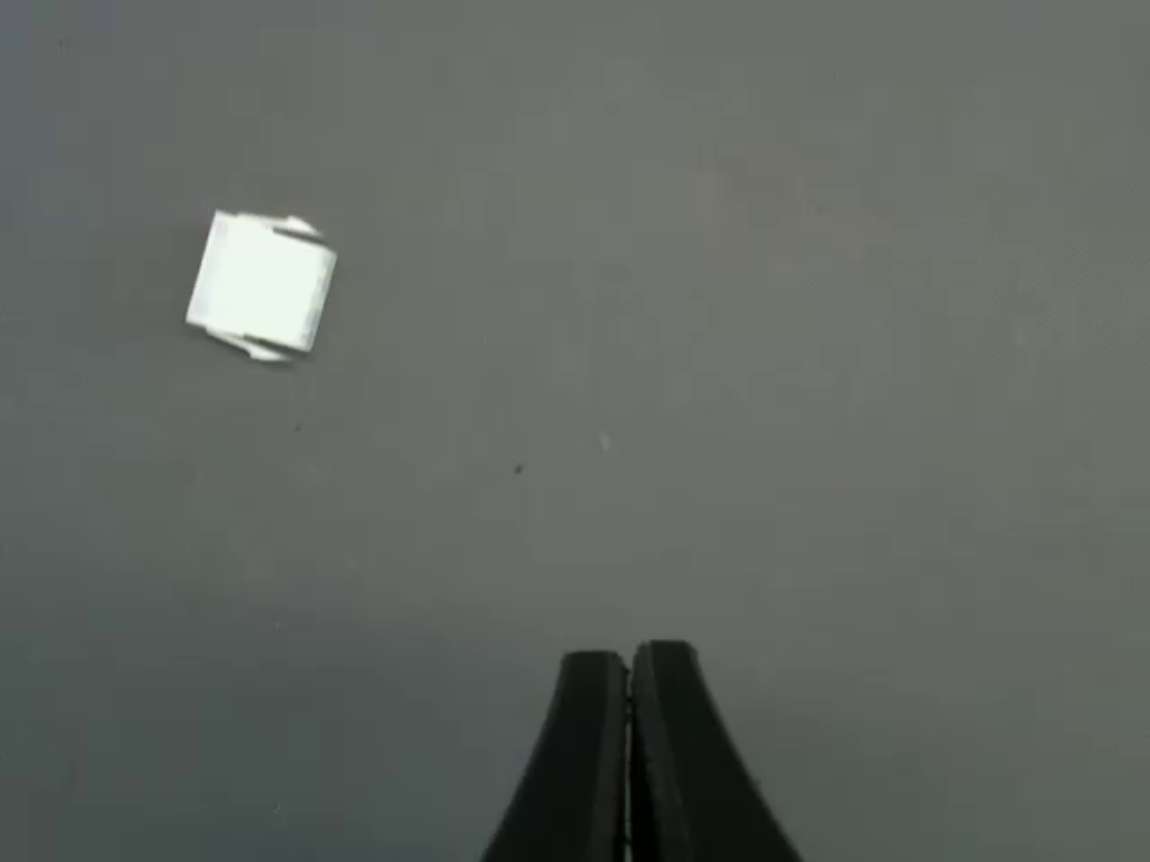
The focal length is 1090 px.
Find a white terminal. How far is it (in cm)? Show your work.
Pixel: (263, 288)
Endpoints: (243, 351), (280, 218)
Apparent size = sqrt((280 - 243)^2 + (351 - 218)^2) = 138 px
Real size: about 3.1 cm
Depth = focal length * real size / apparent size = 1090 * 3.1 / 138 = 24.5 cm
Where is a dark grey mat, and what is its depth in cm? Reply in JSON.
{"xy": [809, 360], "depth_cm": 24.1}
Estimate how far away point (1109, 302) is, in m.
0.24
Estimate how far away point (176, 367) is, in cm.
24.6
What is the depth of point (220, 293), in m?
0.23
